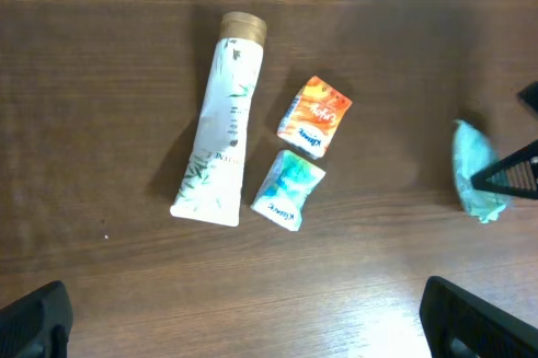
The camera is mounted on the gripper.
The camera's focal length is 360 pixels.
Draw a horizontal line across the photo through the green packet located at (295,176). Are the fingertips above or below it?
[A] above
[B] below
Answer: [B] below
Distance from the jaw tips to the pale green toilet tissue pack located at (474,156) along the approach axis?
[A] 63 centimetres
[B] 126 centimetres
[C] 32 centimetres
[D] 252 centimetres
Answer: [C] 32 centimetres
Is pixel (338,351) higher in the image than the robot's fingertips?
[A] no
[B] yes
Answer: [A] no
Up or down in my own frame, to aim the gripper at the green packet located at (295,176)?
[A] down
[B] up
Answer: [A] down
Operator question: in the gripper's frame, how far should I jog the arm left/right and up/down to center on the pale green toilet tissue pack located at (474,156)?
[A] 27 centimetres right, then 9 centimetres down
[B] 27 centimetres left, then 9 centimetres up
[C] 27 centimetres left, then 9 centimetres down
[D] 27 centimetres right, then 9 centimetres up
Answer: [A] 27 centimetres right, then 9 centimetres down
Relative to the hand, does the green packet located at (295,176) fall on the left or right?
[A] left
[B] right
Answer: [B] right
